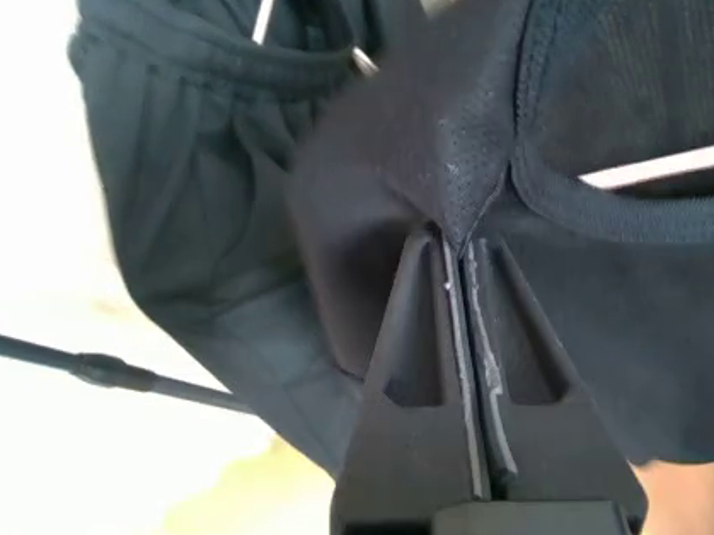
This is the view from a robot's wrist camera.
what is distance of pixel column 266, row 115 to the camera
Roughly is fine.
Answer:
Estimated at 36 cm.
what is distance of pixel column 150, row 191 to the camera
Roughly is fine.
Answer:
Estimated at 32 cm.
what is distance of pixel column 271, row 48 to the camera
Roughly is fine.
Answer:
Estimated at 34 cm.
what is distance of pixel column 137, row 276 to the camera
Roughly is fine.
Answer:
Estimated at 32 cm.
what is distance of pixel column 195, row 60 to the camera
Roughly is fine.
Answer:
Estimated at 32 cm.
